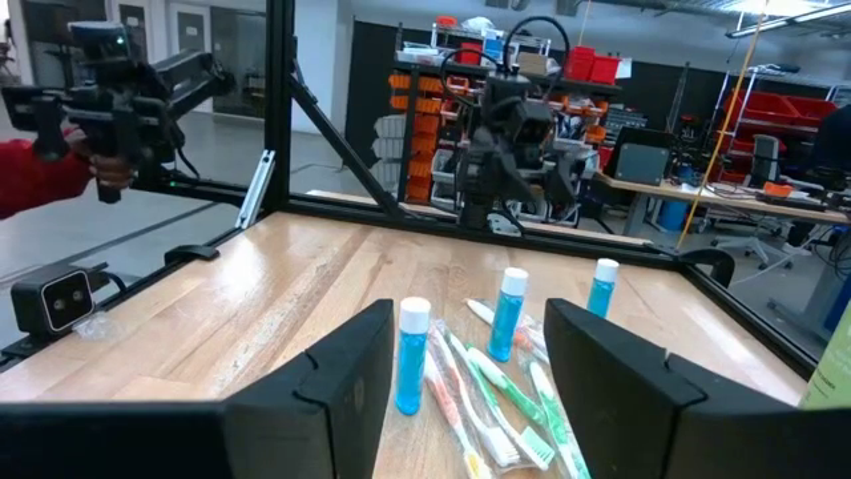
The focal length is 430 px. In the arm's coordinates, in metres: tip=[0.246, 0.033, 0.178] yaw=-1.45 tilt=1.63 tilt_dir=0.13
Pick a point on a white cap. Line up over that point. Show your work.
White cap: at (415, 310)
Spot straight below the gripper: below the image
Offset right in the image ~ -0.009 m
Offset up in the image ~ 0.188 m
Image right, in the arm's axes = (cos(yaw), sin(yaw)) = (cos(-1.45), sin(-1.45)) = (0.121, -0.993)
Image up, in the arm's axes = (-sin(yaw), cos(yaw)) = (0.993, 0.121)
Move = offset right * image right + offset up * image up = -0.009 * (0.121, -0.993) + 0.188 * (0.993, 0.121) = (0.186, 0.032) m
New position = tip + move = (0.246, 0.033) + (0.186, 0.032) = (0.432, 0.065) m
Distance to move = sqrt(0.186**2 + 0.032**2) = 0.189 m
Lined up to begin with (within 0.02 m)? 0.189 >= 0.02, so no
